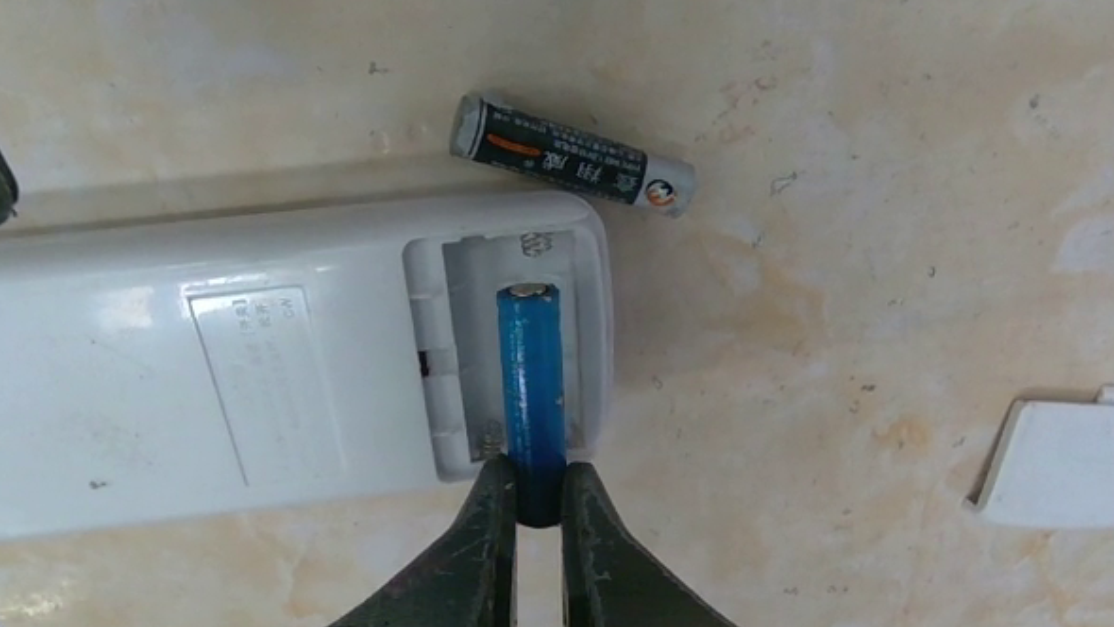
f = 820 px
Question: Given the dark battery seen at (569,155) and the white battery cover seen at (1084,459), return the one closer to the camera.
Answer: Going with the dark battery.

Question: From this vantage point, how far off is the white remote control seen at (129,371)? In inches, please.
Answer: Somewhere near 5.2 in.

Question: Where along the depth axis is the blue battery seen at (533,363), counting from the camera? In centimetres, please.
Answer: Maybe 13.0 cm.

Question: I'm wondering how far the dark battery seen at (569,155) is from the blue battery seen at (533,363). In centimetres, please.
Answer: Straight line: 3.5 cm.

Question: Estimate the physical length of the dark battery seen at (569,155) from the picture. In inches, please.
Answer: Maybe 1.6 in.

